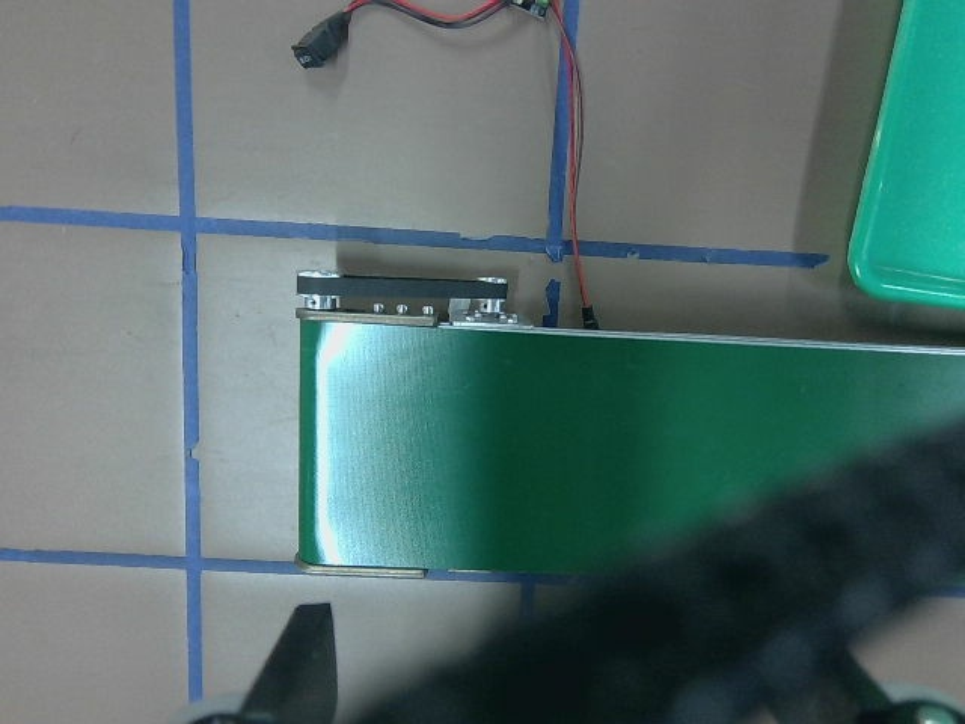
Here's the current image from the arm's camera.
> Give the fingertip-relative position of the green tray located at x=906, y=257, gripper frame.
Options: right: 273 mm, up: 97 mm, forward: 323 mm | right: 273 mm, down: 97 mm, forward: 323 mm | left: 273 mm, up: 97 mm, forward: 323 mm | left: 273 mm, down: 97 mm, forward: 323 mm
right: 273 mm, up: 97 mm, forward: 323 mm
